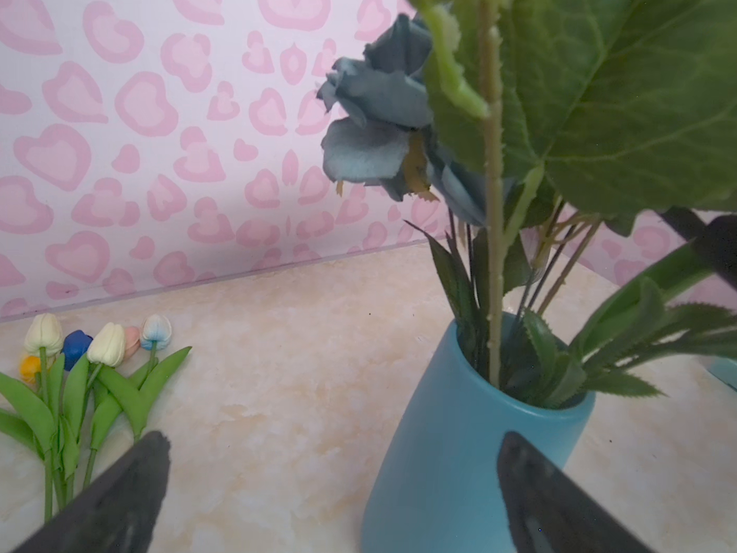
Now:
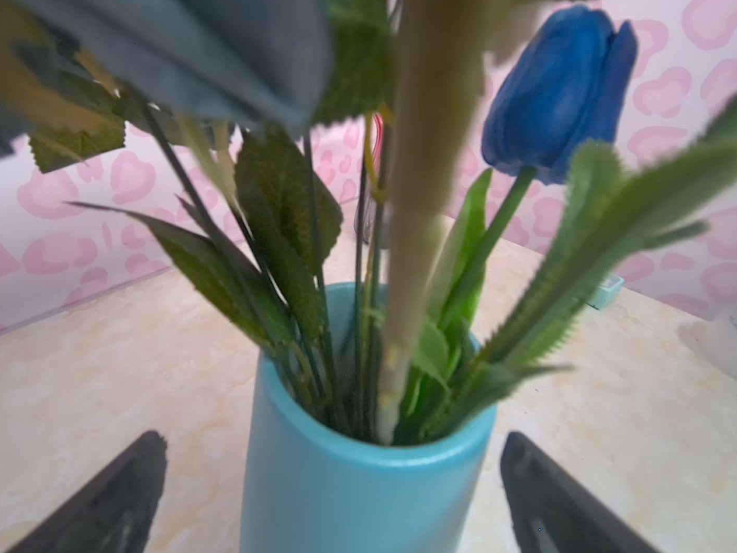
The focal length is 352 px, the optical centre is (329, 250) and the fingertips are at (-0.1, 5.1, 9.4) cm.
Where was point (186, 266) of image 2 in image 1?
[439, 267]
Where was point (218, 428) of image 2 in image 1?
[359, 389]
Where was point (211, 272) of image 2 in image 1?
[447, 273]
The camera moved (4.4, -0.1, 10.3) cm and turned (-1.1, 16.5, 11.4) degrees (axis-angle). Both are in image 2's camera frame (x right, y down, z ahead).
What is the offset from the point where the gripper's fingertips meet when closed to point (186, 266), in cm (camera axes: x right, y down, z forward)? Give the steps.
Match in image 1: (439, 267)
Lens distortion: small
Corrected for the turn = (439, 267) rotated by (1.1, -16.5, -11.4) degrees = (335, 248)
Parallax in x = 335 − 186 = 149 px
Pixels from centre = 335 − 329 = 6 px
Depth = (focal length × move right − pixels from centre × move ahead) ÷ parallax = (352 × 4.4 − 6 × 10.3) ÷ 149 = (1548.8 − 61.8) ÷ 149 = 1487 ÷ 149 = 10.0 cm
Right of the camera = (x − centre x) × depth ÷ focal length = (186 − 329) × 10.0 ÷ 352 = -4.1 cm
Down from the camera = (y − centre y) × depth ÷ focal length = (266 − 250) × 10.0 ÷ 352 = 0.5 cm
Offset = (right, down, depth) − fingertips = (-4.1, 0.5, 10.0) − (-0.1, 5.1, 9.4) = (-4.0, -4.6, 0.6) cm
Is that point where the fingertips would close? no
